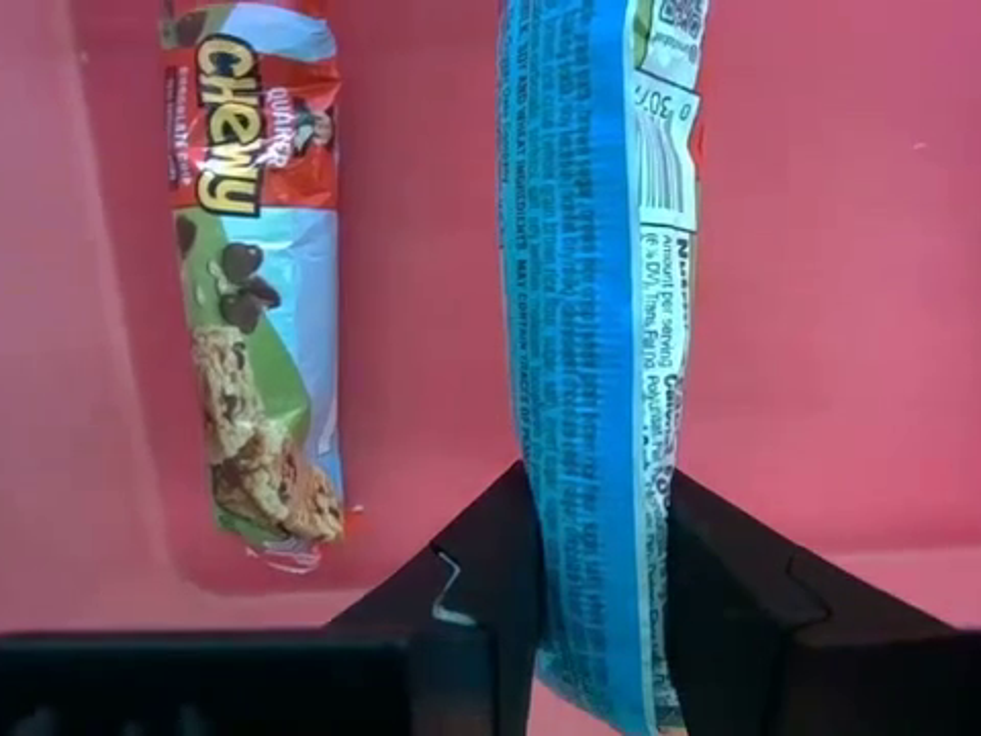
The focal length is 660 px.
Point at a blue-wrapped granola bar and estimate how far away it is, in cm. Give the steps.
Location: (593, 350)
Endpoints: (509, 363), (685, 368)
Apparent size = √((685 − 509)² + (368 − 363)²) = 176 px
Real size ≈ 2.3 cm
Distance from the camera = focal length × real size / apparent size = 660 × 2.3 / 176 = 8.6 cm
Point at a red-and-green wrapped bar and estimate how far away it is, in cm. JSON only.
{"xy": [256, 287], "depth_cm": 12.8}
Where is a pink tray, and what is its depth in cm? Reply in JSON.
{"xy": [896, 266], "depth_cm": 16.1}
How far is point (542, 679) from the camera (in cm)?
9.3
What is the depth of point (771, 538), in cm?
7.6
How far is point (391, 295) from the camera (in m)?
0.153
